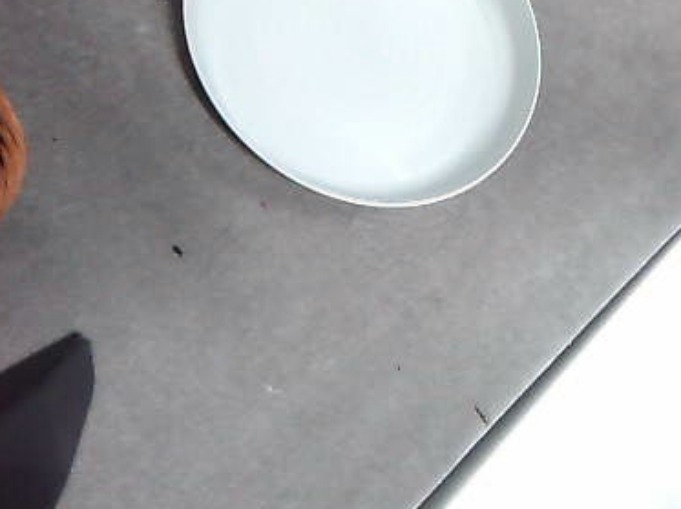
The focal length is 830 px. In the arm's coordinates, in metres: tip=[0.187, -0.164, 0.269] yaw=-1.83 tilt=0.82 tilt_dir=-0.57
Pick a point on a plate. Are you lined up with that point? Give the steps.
Plate: pixel (362, 28)
Spot straight below the gripper: (215, 459)
Offset right in the image ≈ 0.054 m
Offset up in the image ≈ 0.209 m
Image right, in the arm's axes = (cos(yaw), sin(yaw)) = (cos(-1.83), sin(-1.83)) = (-0.256, -0.967)
Image up, in the arm's axes = (-sin(yaw), cos(yaw)) = (0.967, -0.256)
Move = offset right × image right + offset up × image up = 0.054 × (-0.256, -0.967) + 0.209 × (0.967, -0.256) = (0.188, -0.106) m
Target = tip + move = (0.187, -0.164) + (0.188, -0.106) = (0.375, -0.270) m
Distance to move = √(0.188² + (-0.106)²) = 0.216 m
Lined up (within 0.02 m)? 0.216 ≥ 0.02, so no
